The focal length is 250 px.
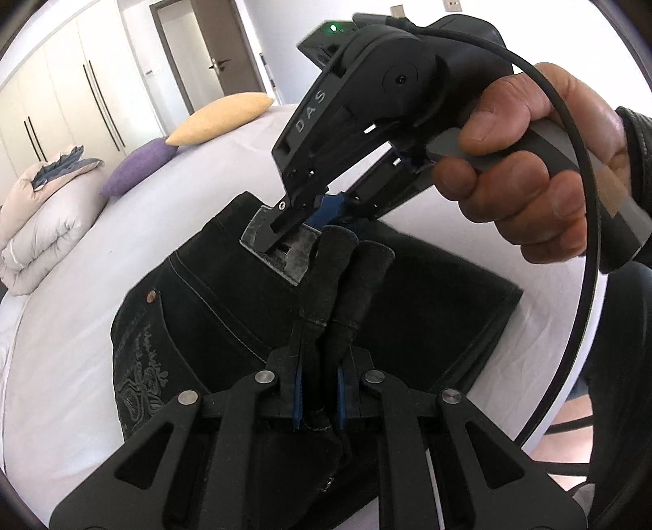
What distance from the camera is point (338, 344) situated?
94 millimetres

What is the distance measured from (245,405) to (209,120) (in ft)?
3.625

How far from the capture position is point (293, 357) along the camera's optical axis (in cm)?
8.9

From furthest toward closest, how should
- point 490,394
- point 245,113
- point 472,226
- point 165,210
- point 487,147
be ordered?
1. point 245,113
2. point 165,210
3. point 472,226
4. point 490,394
5. point 487,147

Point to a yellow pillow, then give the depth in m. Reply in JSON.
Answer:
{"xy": [220, 118], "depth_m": 0.850}

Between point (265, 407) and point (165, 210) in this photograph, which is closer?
point (265, 407)

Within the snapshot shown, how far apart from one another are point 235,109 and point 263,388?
3.623 ft

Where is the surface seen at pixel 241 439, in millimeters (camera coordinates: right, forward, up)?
(-19, 49, -42)

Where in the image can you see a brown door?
(220, 49)

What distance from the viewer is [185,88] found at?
212.4 centimetres

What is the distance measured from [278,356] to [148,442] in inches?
2.27

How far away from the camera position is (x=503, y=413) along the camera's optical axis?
0.129 m

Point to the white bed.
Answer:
(82,285)

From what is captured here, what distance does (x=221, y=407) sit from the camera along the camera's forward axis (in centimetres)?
6.5

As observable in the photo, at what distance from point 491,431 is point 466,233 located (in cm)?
24.2

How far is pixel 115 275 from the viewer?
0.388 metres

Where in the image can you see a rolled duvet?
[45, 228]

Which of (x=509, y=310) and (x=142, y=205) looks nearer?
(x=509, y=310)

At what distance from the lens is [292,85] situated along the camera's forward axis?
6.834 ft

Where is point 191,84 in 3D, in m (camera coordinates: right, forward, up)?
(-1.521, 2.114, 2.155)

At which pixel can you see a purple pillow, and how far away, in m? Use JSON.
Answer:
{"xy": [139, 171], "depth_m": 0.876}

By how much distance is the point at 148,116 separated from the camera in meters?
2.015
